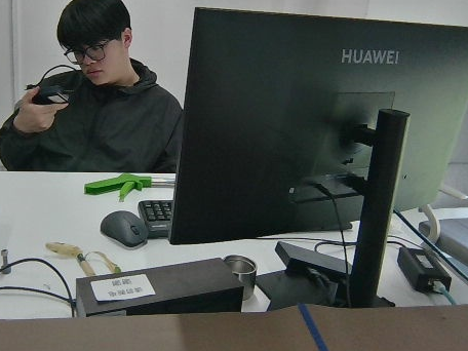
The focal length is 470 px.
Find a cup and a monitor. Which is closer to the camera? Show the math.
Cup: at (239, 264), depth ≈ 76.3 cm
Monitor: at (285, 87), depth ≈ 61.1 cm
Depths: 61.1 < 76.3
Answer: monitor
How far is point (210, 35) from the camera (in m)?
0.547
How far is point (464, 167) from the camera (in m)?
1.837
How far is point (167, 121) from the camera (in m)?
1.400
